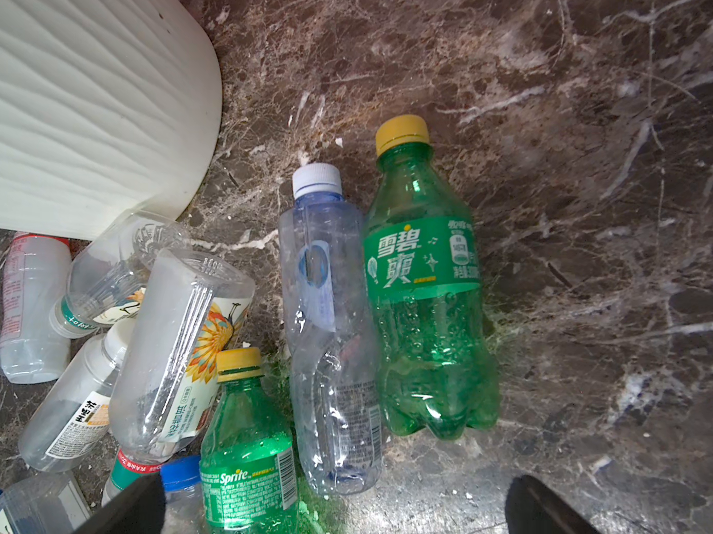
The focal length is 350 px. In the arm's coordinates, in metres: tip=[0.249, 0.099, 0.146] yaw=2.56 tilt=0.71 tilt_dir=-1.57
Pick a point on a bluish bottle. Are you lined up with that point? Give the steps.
Bluish bottle: at (325, 325)
Going straight down, the gripper lands at: (408, 424)
Gap right in the image ~ -0.046 m
Gap up in the image ~ 0.045 m
Image right, in the arm's axes = (cos(yaw), sin(yaw)) = (cos(2.56), sin(2.56)) = (-0.836, 0.549)
Image up, in the arm's axes = (-sin(yaw), cos(yaw)) = (-0.549, -0.836)
Move = gap right * image right + gap up * image up = -0.046 * (-0.836, 0.549) + 0.045 * (-0.549, -0.836) = (0.014, -0.063) m
New position = tip + move = (0.249, 0.099) + (0.014, -0.063) = (0.263, 0.036) m
Length of the move = sqrt(0.014**2 + (-0.063)**2) = 0.065 m
Lined up (within 0.02 m)? 0.065 >= 0.02, so no
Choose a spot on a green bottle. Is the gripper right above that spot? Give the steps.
Green bottle: at (429, 297)
Going straight down, the gripper lands at: (408, 424)
Gap right in the image ~ 0.013 m
Gap up in the image ~ 0.057 m
Image right, in the arm's axes = (cos(yaw), sin(yaw)) = (cos(2.56), sin(2.56)) = (-0.836, 0.549)
Image up, in the arm's axes = (-sin(yaw), cos(yaw)) = (-0.549, -0.836)
Move = gap right * image right + gap up * image up = 0.013 * (-0.836, 0.549) + 0.057 * (-0.549, -0.836) = (-0.042, -0.041) m
New position = tip + move = (0.249, 0.099) + (-0.042, -0.041) = (0.207, 0.058) m
Length of the move = sqrt((-0.042)**2 + (-0.041)**2) = 0.059 m
Lined up (within 0.02 m)? 0.059 >= 0.02, so no
